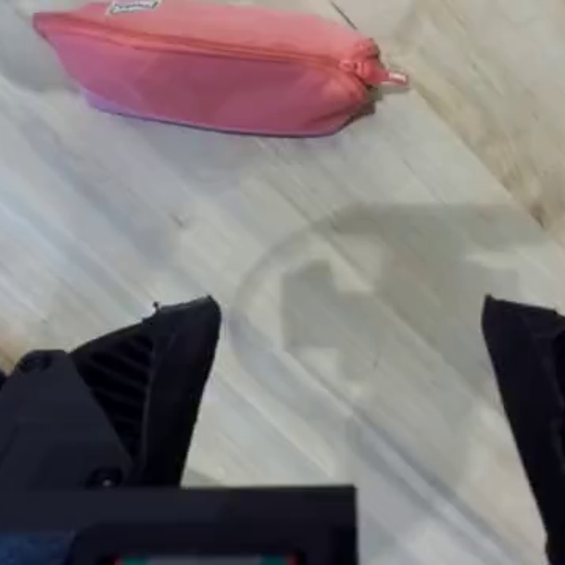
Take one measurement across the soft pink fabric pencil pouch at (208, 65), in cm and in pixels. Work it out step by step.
Real size ≈ 21.7 cm
Edges: (57, 51), (383, 83)
Apparent size = √((383 − 57)² + (83 − 51)²) = 328 px
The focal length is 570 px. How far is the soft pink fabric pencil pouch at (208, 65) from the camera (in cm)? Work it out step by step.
Depth = focal length × real size ÷ apparent size = 570 × 21.7 ÷ 328 = 37.7 cm
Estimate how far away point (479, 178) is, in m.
0.471
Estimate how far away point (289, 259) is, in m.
0.477
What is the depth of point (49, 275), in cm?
47.5
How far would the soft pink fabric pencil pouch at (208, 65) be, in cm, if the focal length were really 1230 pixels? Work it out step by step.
Depth = focal length × real size ÷ apparent size = 1230 × 21.7 ÷ 328 = 81.4 cm
